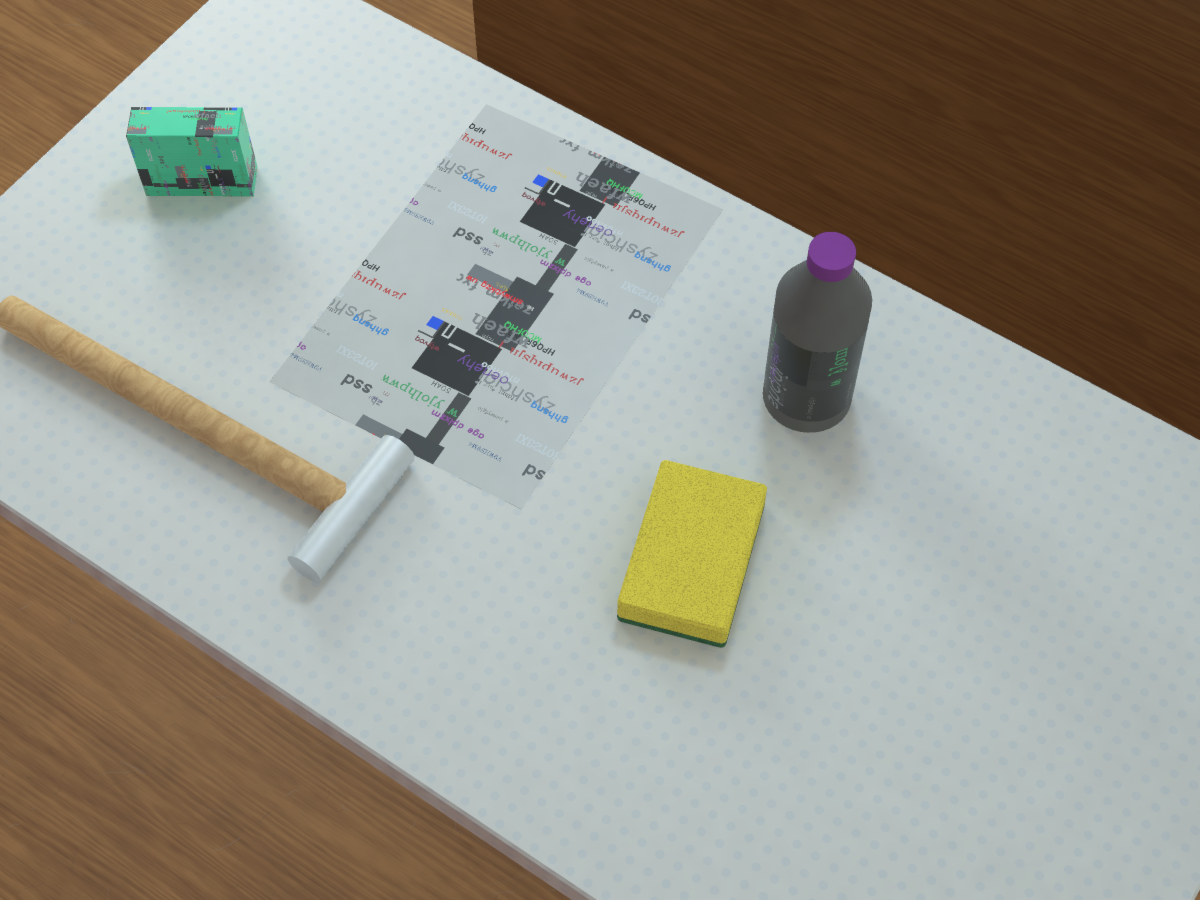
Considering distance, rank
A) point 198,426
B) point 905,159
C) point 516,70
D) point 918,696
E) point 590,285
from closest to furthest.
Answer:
point 918,696 → point 198,426 → point 590,285 → point 905,159 → point 516,70

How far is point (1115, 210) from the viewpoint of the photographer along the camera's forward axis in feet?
5.245

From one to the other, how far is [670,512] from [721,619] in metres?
0.085

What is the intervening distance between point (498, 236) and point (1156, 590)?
0.537 meters

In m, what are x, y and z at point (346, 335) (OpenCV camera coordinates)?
(-0.184, -0.083, 1.352)

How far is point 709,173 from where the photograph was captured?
1910 millimetres

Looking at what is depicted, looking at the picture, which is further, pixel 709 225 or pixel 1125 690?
pixel 709 225

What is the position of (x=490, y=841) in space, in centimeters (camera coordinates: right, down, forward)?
(-6.9, 24.8, 118.0)

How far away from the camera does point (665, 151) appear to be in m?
1.927

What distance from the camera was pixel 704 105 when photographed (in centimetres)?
183.0

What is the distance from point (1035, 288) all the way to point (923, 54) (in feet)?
0.887

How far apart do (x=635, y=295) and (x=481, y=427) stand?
15.7 centimetres

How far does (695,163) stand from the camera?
191.2 cm

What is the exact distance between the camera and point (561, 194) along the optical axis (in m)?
1.416

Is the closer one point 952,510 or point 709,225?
point 952,510

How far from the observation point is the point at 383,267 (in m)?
1.382

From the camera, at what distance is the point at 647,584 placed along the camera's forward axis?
121.9 cm
